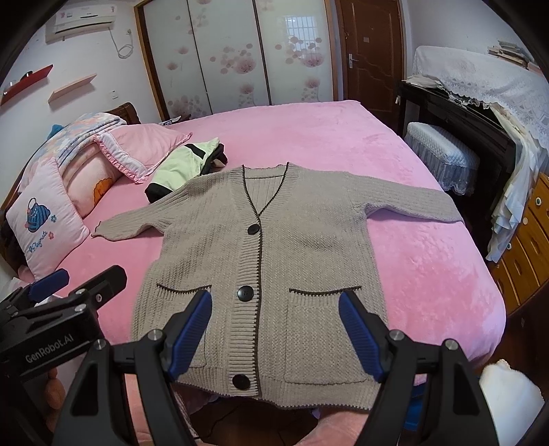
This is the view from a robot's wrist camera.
distance from camera to the spot at (365, 133)? [inches] Digits only.
32.1
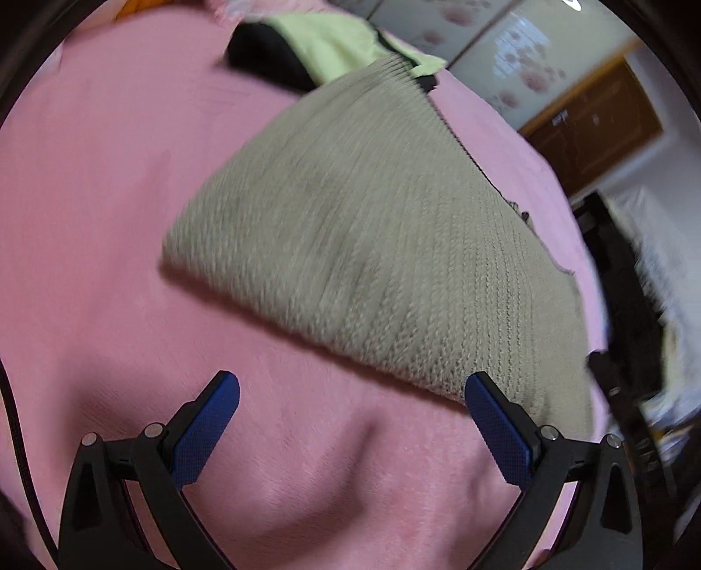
distance from camera to the spot at (536, 115)? [inches] Digits only.
50.4
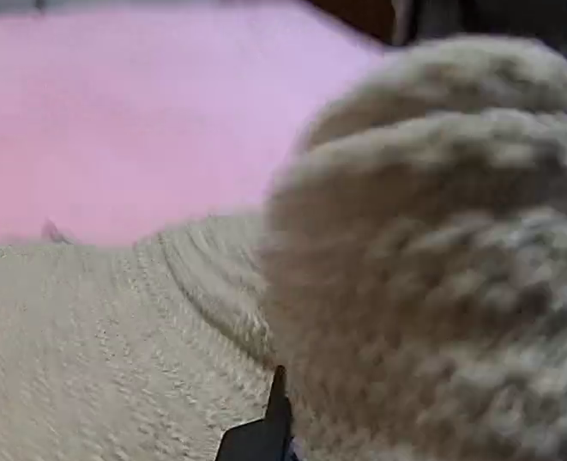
distance from camera to the spot at (399, 425)? [inches] Digits only.
2.7
